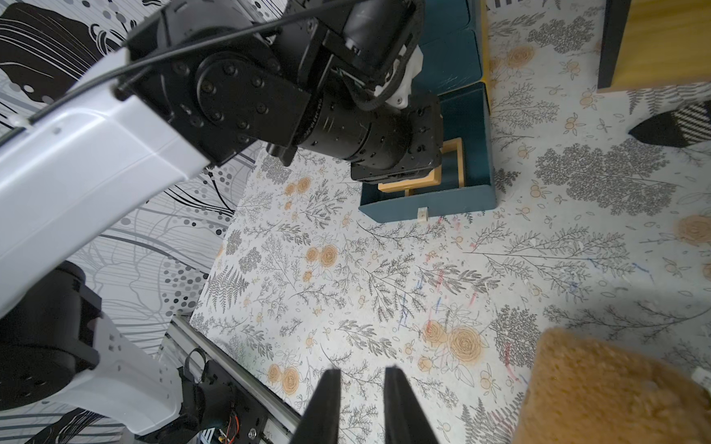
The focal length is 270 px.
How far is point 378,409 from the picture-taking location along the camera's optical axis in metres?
0.362

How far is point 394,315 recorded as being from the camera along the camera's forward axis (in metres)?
0.395

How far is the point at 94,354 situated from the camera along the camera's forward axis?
26.3 centimetres

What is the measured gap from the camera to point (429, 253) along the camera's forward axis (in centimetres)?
39.7

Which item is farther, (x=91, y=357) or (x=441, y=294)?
(x=441, y=294)

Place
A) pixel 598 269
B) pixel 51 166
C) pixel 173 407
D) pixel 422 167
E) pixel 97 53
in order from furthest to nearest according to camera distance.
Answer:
pixel 97 53 > pixel 173 407 > pixel 598 269 > pixel 422 167 > pixel 51 166

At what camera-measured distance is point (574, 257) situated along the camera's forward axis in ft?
0.995

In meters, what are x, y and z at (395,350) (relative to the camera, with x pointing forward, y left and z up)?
(0.377, -0.056, -0.169)

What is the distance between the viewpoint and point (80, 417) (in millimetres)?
608

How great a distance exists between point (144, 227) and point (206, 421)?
42.8cm

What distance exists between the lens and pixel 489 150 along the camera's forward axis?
35.8 centimetres

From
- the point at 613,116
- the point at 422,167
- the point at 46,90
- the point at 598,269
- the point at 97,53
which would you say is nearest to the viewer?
the point at 422,167

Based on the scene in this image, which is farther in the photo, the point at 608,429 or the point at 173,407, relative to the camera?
the point at 173,407

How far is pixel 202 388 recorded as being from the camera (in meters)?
0.454

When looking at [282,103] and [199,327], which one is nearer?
[282,103]

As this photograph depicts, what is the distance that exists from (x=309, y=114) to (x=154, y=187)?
0.105 m

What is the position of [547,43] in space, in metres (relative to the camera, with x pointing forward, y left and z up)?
(0.408, -0.289, 0.250)

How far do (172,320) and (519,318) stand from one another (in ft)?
2.577

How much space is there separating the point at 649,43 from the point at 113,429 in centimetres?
119.7

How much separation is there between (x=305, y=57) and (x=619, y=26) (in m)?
0.323

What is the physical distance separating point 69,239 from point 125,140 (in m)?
0.074

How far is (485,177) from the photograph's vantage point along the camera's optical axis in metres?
0.387

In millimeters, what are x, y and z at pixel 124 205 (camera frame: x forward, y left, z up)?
(169, 140, 9)
